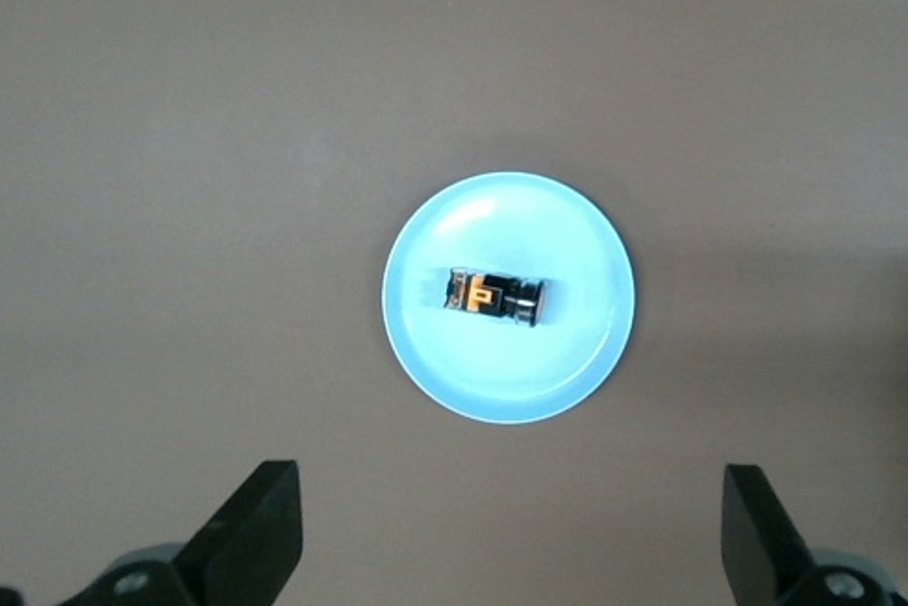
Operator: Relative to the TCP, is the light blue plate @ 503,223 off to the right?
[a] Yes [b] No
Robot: b
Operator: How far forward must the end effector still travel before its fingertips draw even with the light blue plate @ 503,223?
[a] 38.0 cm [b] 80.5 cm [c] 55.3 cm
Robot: a
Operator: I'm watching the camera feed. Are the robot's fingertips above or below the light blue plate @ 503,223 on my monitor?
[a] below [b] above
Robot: a
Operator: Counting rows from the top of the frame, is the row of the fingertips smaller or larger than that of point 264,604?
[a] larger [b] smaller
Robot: b
